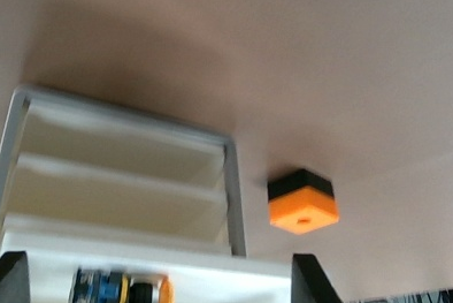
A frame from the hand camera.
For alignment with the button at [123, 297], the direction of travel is left.
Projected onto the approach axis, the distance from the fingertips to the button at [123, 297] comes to 20.3 cm.
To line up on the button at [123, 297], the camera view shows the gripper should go down.
